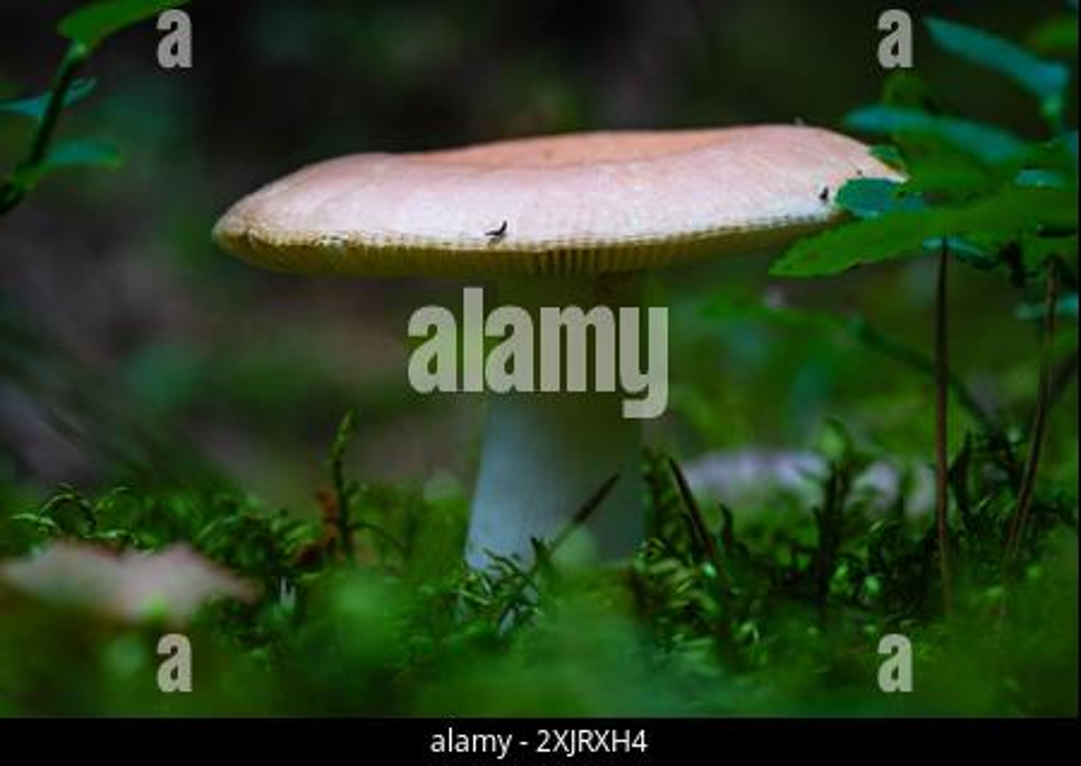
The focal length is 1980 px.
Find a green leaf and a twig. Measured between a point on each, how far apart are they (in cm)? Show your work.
Green leaf: at (940, 130), depth ≈ 23.9 cm
Twig: at (940, 423), depth ≈ 27.5 cm
Gap in the image plane ≈ 3.7 cm
Depth gap = 27.5 − 23.9 = 3.6 cm
Total distance = √(gap in the image plane² + depth gap²) = √(3.7² + 3.6²) = 5.2 cm
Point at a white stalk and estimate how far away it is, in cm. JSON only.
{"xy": [558, 447], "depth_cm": 34.2}
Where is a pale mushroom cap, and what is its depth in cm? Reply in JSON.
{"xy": [551, 202], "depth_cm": 28.8}
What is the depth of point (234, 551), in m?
0.335
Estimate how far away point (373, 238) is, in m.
0.289
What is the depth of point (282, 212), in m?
0.303
